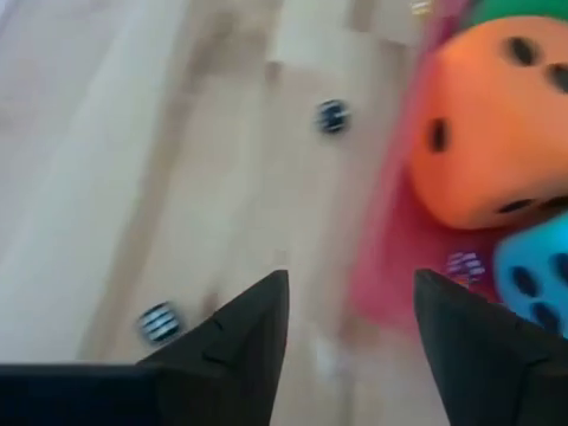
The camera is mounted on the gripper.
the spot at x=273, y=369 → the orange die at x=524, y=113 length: 13.6 cm
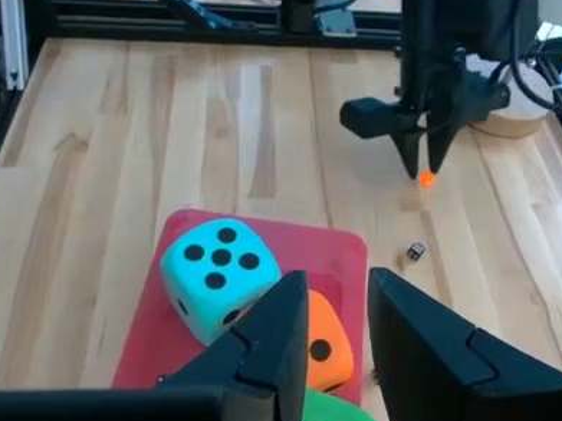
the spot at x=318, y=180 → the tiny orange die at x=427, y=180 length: 13.1 cm
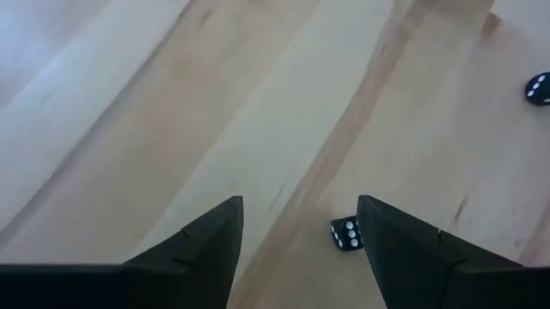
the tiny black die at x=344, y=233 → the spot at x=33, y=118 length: 14.5 cm
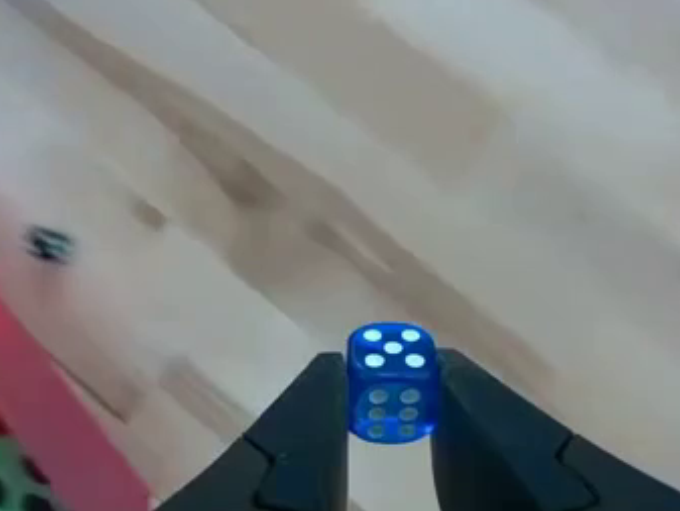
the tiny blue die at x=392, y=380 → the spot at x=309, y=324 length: 19.8 cm
